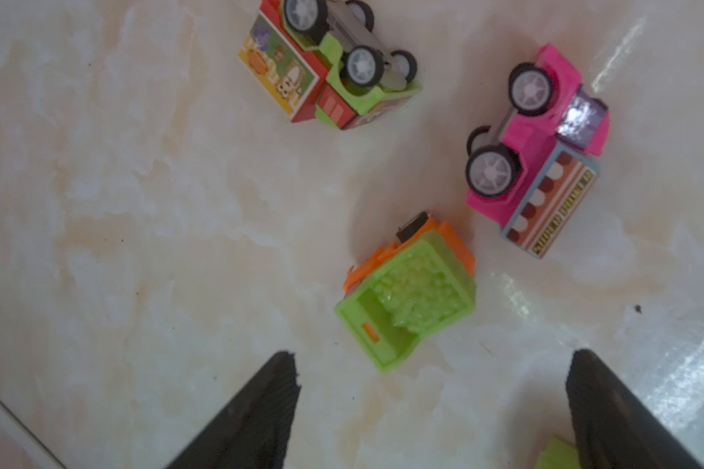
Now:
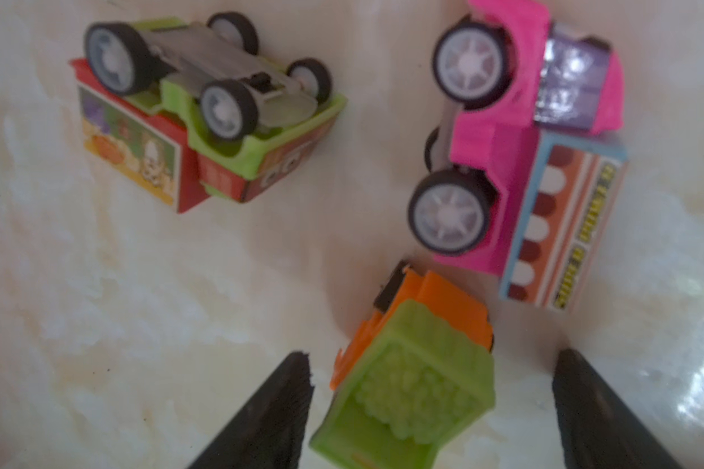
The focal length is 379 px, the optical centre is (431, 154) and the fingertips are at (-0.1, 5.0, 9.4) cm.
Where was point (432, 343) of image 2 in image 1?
[446, 259]
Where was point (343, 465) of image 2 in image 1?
[354, 331]
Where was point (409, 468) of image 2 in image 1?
[399, 344]
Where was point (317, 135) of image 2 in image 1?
[397, 103]
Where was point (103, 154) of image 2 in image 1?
[250, 64]
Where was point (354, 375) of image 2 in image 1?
[381, 269]
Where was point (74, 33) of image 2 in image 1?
out of view
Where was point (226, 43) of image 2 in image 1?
[358, 22]
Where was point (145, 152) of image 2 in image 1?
[287, 73]
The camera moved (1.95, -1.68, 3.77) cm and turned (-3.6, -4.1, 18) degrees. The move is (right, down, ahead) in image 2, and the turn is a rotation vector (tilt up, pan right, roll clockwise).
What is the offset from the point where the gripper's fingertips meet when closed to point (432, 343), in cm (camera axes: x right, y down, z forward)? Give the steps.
Same point in image 1: (446, 259)
Lens distortion: small
Without the rotation = (446, 259) rotated by (3.6, 4.1, -18) degrees = (500, 221)
Disparity in y = 221 - 343 = -122 px
Pixels from centre = 221 - 154 = 67 px
Depth = (focal length * move down - pixels from centre * move ahead) / disparity = (379 * (-1.68) - 67 * 3.77) / (-122) = (-636.72 - 252.59) / (-122) = -889.31 / (-122) = 7.3 cm
Right of the camera ~ 0.0 cm
Down from the camera ~ 3.4 cm
Offset = (right, down, depth) - fingertips = (0.0, 3.4, 7.3) - (-0.1, 5.0, 9.4) = (0.1, -1.6, -2.1) cm
Between the fingers? no
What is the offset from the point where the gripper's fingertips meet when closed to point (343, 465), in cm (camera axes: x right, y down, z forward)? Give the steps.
Same point in image 1: (354, 331)
Lens distortion: small
Without the rotation = (354, 331) rotated by (3.6, 4.1, -18) degrees = (436, 312)
Disparity in y = 312 - 465 = -153 px
Pixels from centre = 312 - 154 = 158 px
Depth = (focal length * move down - pixels from centre * move ahead) / disparity = (379 * (-1.68) - 158 * 3.77) / (-153) = (-636.72 - 595.66) / (-153) = -1232.38 / (-153) = 8.1 cm
Right of the camera ~ -1.9 cm
Down from the camera ~ 6.2 cm
Offset = (right, down, depth) - fingertips = (-1.9, 6.2, 8.1) - (-0.1, 5.0, 9.4) = (-1.8, 1.2, -1.3) cm
Between the fingers? yes
